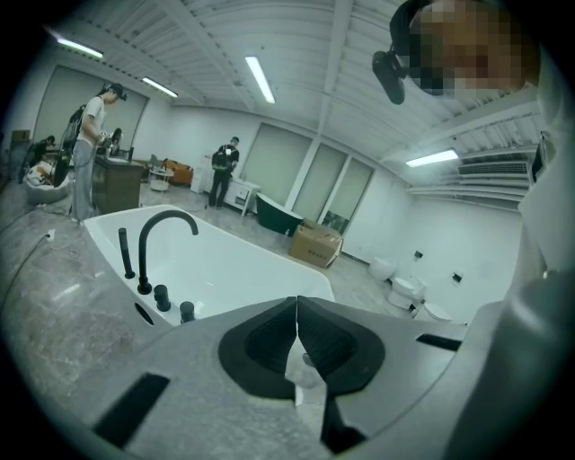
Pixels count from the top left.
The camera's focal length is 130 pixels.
Okay, the point at <331, 269> versus the point at <222, 207>: which one's closer to the camera?
Answer:
the point at <331, 269>
How far does the point at <406, 241> lie from the point of view of this shot? A rough figure will do. Say it as you would aloud.
Answer:
three hundred seven centimetres
The point at <364, 272> is less than 200 centimetres from camera, true?
Answer:
no
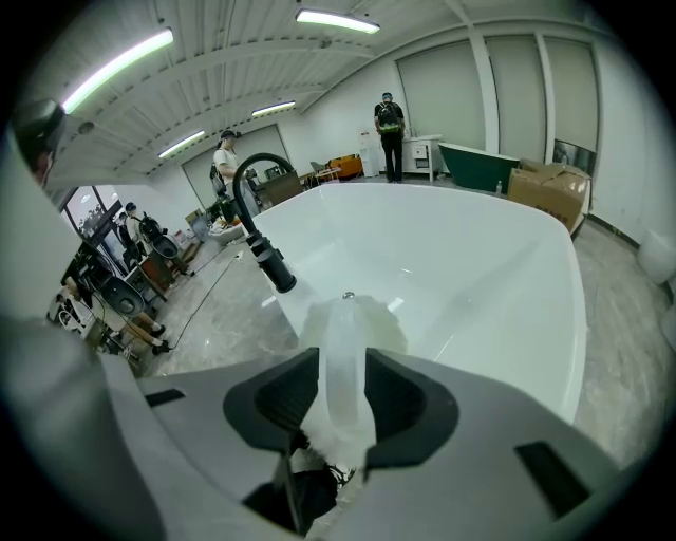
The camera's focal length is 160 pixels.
Okay, the point at <196, 286> versus the point at <229, 250>: which one's closer to the camera?
Answer:
the point at <196, 286>
How far does the point at <319, 148> lie from the point of view of this shot? A rough figure will do. Say it as you would aloud.
Answer:
five hundred three centimetres
The point at <364, 235> is less than 60 centimetres from camera, true?
Answer:
no
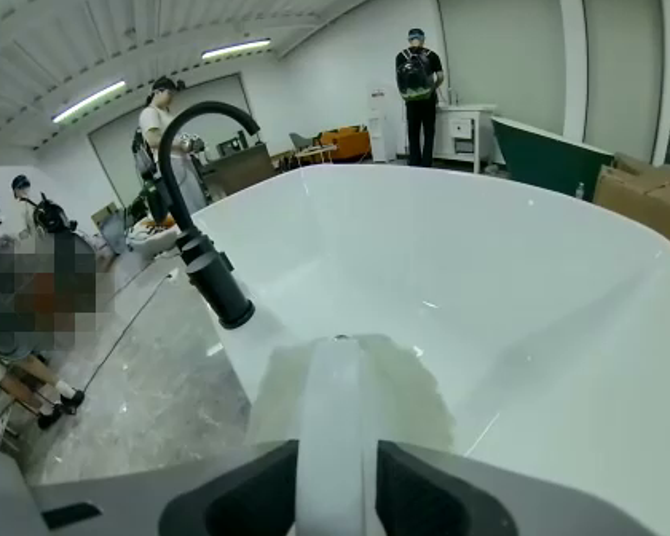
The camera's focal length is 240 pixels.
Okay, the point at <484, 130> versus the point at <308, 262>: which one's closer to the camera?
Answer:
the point at <308, 262>
How far does the point at <149, 235> lie from the point of view of this shot? A rough figure will do. Say it as you would aloud.
Answer:
two hundred sixty-seven centimetres
The point at <224, 187> is less than 150 centimetres from camera, true?
Answer:
no
